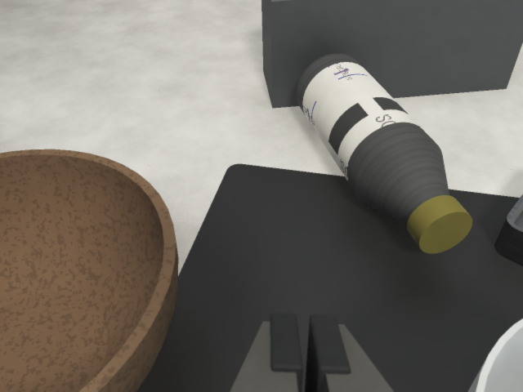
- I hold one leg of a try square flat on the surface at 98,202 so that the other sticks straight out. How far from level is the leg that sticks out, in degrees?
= 17
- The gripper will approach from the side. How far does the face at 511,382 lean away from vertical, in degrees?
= 1
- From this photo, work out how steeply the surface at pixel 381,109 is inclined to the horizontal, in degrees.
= 2
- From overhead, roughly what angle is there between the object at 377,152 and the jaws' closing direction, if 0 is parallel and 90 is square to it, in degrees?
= 73
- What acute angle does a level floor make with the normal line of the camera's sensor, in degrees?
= 42
